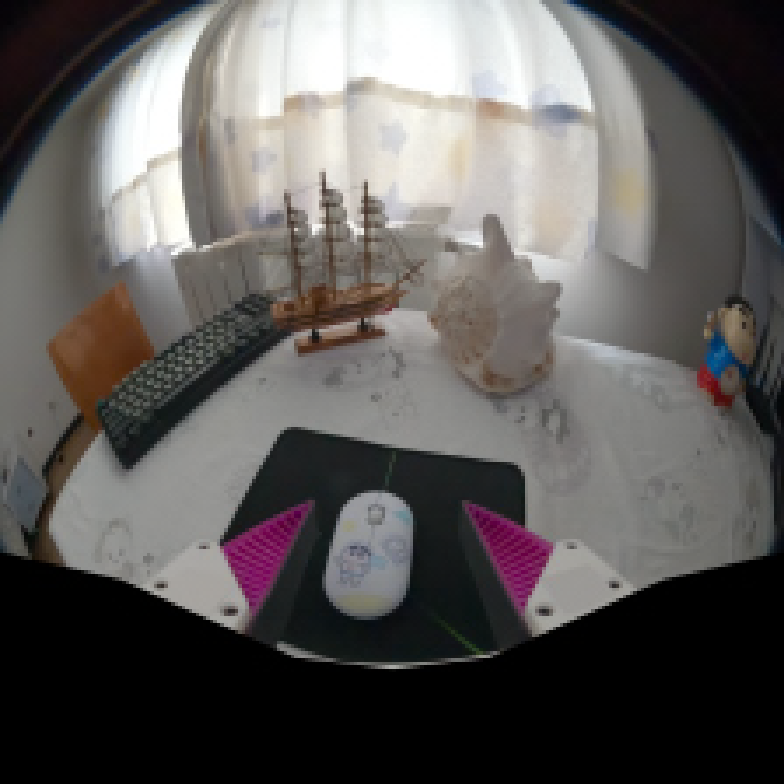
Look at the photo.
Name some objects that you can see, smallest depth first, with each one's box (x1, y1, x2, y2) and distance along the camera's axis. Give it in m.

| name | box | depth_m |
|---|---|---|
| white computer mouse | [322, 490, 413, 620] | 0.173 |
| black mouse pad | [220, 427, 525, 662] | 0.176 |
| black keyboard | [98, 294, 290, 469] | 0.322 |
| white conch shell | [427, 214, 560, 392] | 0.333 |
| wooden model ship | [273, 175, 424, 354] | 0.398 |

